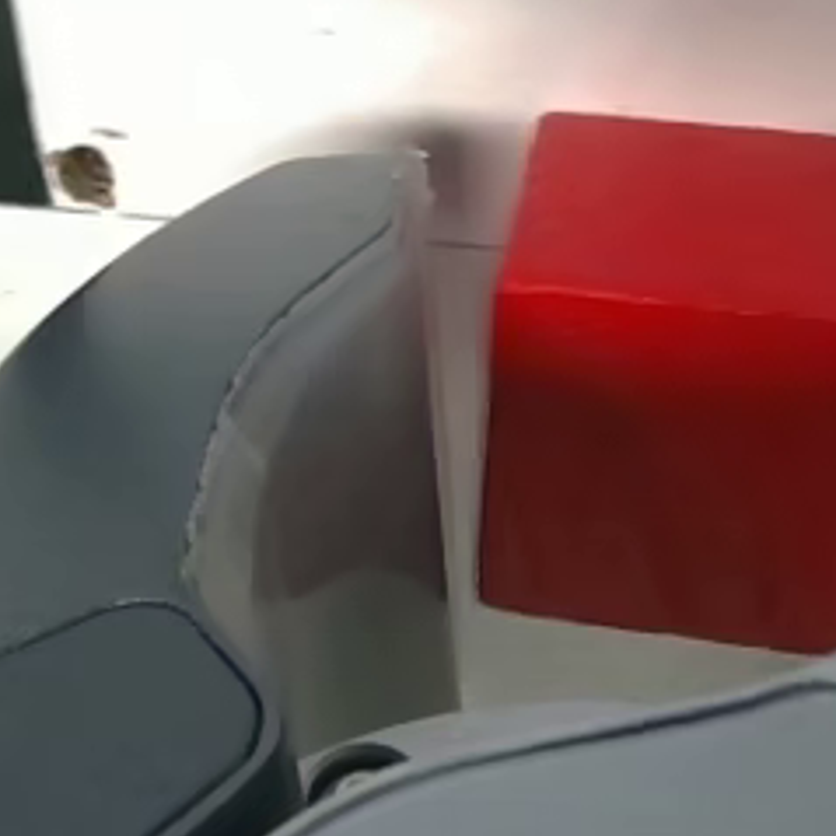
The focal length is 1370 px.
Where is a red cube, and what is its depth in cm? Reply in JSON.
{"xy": [711, 327], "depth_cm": 11.8}
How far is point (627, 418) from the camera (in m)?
0.124
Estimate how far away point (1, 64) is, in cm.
16.6
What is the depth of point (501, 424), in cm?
12.8
